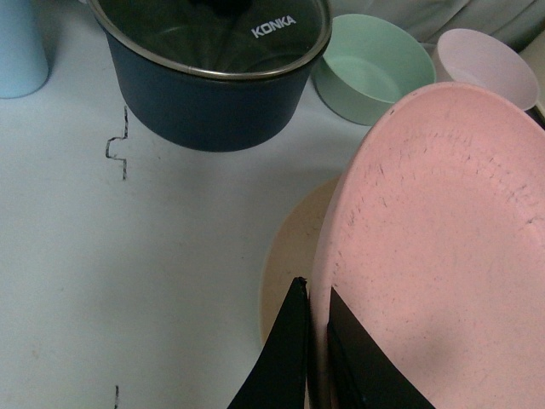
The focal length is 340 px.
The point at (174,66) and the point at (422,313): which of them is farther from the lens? the point at (174,66)
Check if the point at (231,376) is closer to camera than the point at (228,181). yes
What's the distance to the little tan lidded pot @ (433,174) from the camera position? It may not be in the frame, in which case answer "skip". skip
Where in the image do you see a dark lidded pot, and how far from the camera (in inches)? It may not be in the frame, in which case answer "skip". (205,102), 8.8 inches
